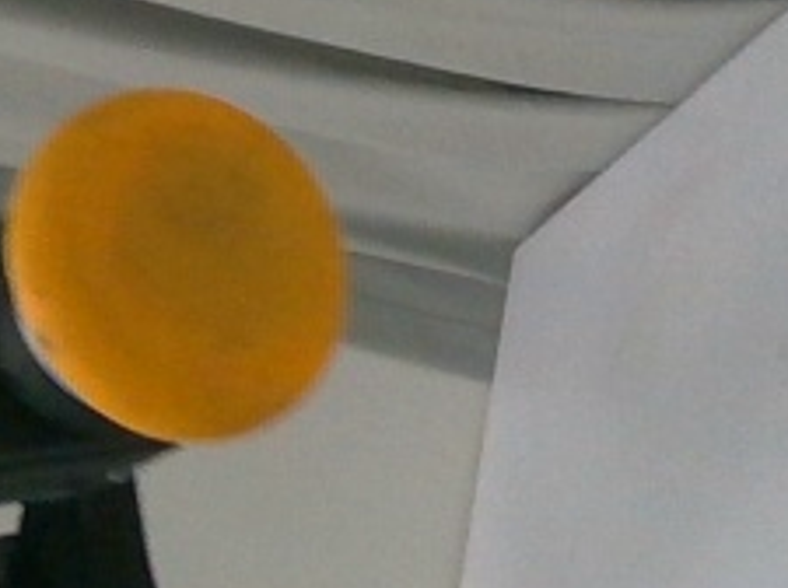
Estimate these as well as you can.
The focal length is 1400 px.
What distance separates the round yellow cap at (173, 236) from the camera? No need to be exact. about 15 centimeters
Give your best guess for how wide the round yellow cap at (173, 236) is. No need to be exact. about 4 centimeters
